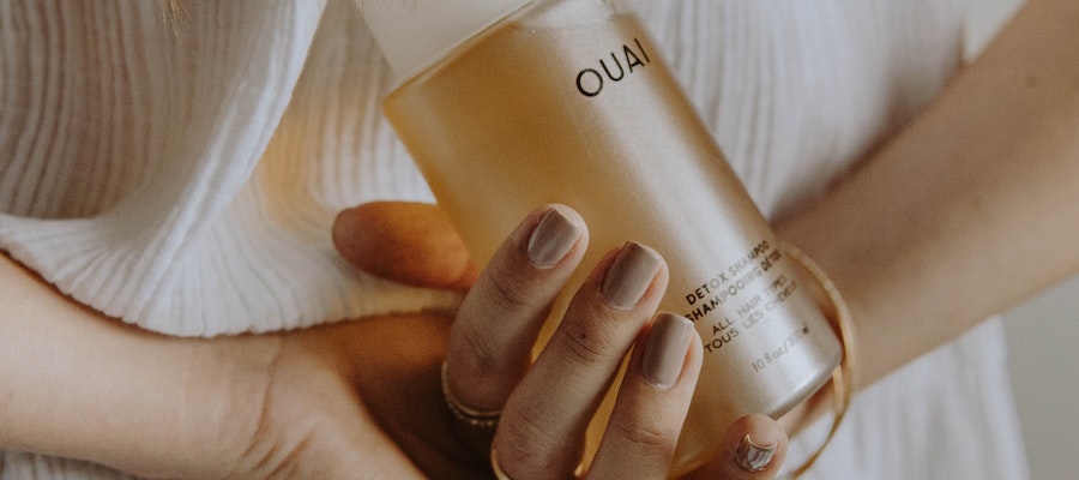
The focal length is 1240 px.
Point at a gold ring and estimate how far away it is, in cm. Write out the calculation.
Position in the image: (466, 411)
Opposite edges: (442, 388), (493, 427)
Apparent size = √((493 − 442)² + (427 − 388)²) = 64 px
True size ≈ 1.4 cm
Distance from the camera = focal length × true size ÷ apparent size = 1240 × 1.4 ÷ 64 = 27.1 cm
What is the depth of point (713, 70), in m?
0.305
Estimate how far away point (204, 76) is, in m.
0.241
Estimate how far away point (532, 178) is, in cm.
22.8
